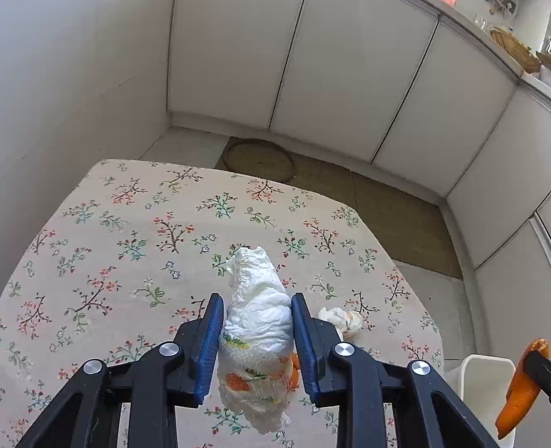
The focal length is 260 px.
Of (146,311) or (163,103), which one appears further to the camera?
(163,103)

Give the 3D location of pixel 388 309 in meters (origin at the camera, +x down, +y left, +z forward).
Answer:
(0.113, -0.156, 0.315)

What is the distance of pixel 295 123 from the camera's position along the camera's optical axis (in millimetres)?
849

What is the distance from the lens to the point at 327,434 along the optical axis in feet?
0.63

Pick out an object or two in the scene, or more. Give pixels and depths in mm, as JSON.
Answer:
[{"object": "floral tablecloth", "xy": [92, 258], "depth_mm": 247}, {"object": "crumpled white paper towel", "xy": [257, 333], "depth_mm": 103}]

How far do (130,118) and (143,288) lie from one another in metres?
0.61

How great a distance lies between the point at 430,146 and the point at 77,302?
1.06 meters

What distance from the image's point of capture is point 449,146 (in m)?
0.78

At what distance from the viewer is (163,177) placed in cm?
35.1

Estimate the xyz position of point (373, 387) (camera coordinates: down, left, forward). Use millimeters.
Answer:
(47, -30, 60)

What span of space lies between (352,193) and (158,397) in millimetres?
915

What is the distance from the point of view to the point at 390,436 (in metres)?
0.19

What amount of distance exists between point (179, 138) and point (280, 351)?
0.95 metres

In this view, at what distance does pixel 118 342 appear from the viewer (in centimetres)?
20.3

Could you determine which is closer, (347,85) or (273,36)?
(273,36)

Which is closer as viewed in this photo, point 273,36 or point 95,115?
point 95,115

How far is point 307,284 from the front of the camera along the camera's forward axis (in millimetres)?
301

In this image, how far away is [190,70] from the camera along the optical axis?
0.73 m
